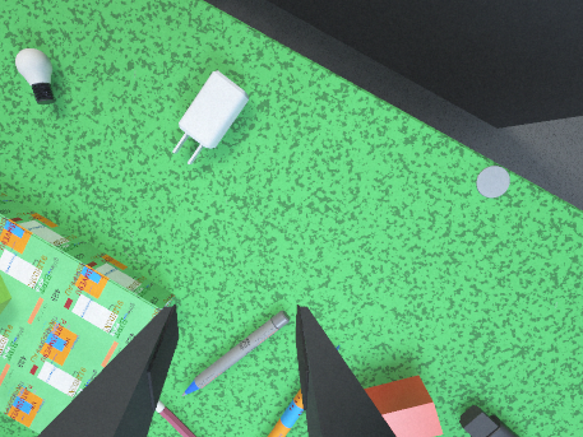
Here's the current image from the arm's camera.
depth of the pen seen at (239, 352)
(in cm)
That's 27.2 centimetres.
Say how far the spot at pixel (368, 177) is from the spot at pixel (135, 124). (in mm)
Close to 170 millimetres.
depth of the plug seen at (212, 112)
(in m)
Depth: 0.234 metres.
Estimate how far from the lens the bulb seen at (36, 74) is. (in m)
Close to 0.236 metres.
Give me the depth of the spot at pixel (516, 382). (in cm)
The spot at pixel (516, 382) sits about 28.1 centimetres away.
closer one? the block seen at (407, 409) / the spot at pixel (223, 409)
Closer: the block seen at (407, 409)
